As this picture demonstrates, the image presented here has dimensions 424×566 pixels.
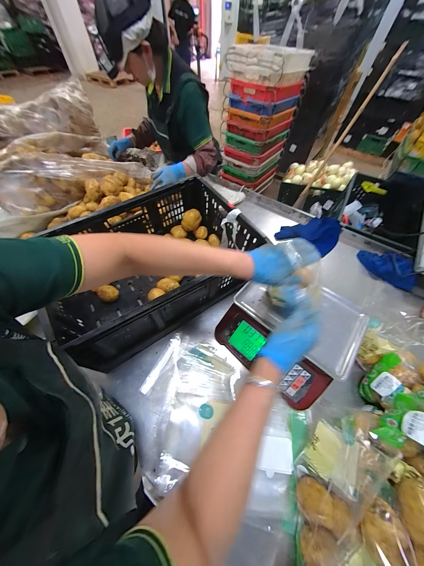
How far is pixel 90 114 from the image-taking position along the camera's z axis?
969 mm

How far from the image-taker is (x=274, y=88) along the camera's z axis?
1.238 m

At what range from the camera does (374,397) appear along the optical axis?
0.477 metres

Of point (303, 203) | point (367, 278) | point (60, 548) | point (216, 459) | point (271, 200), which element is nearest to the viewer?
point (60, 548)

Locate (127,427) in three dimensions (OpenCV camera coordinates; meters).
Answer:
(-0.156, 0.266, 0.333)

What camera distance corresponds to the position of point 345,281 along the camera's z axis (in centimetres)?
81.0

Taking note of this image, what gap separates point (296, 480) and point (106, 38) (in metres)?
1.392

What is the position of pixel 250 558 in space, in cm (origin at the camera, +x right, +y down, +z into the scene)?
(7.6, 53.9, 35.3)

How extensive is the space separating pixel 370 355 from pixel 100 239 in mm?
725

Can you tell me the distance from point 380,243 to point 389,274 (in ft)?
0.528

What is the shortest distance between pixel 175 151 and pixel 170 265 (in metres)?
0.922

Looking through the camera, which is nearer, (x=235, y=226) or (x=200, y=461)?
(x=200, y=461)

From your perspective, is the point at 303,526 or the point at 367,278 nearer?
the point at 303,526

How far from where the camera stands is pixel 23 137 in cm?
75.7

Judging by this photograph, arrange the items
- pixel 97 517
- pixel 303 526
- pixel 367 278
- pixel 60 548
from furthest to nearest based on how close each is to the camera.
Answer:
pixel 367 278, pixel 303 526, pixel 97 517, pixel 60 548

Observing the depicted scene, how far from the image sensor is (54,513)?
16.2 centimetres

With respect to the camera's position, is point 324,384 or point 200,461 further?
point 324,384

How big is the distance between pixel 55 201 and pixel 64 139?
39.2 cm

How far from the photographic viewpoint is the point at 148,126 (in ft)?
3.444

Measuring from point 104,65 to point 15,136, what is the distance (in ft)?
1.565

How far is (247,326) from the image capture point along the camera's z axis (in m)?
0.537

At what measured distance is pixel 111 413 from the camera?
0.337 m

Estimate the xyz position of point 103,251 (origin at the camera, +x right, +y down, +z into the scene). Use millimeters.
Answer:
(-169, -49, 280)
